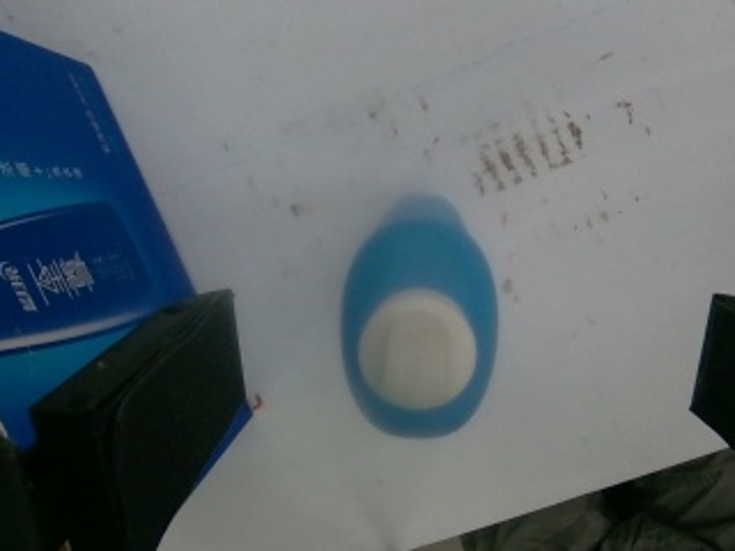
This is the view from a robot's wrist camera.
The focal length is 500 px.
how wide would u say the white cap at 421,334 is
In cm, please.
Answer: My estimate is 3.2 cm.
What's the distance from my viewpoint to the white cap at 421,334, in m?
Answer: 0.136 m.
